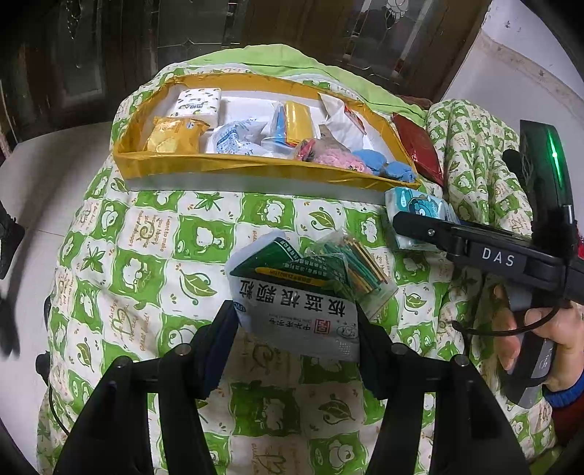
| the green patterned quilt located at (153, 256) depth estimate | 14.2 cm |
| point (428, 232) distance from viewpoint | 13.7 cm |
| depth of point (420, 265) | 20.1 cm |
